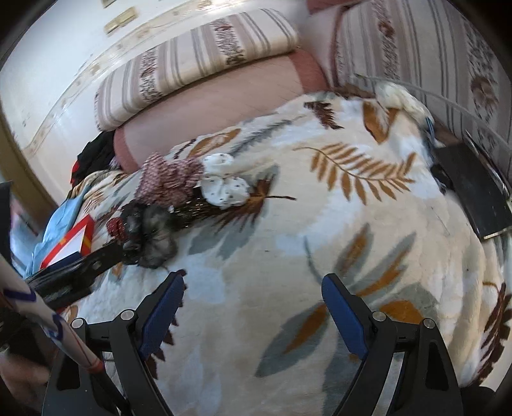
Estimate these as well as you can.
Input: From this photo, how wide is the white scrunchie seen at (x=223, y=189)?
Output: About 5.3 centimeters.
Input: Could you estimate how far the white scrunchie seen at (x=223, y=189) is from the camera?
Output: It's 24.3 centimeters away.
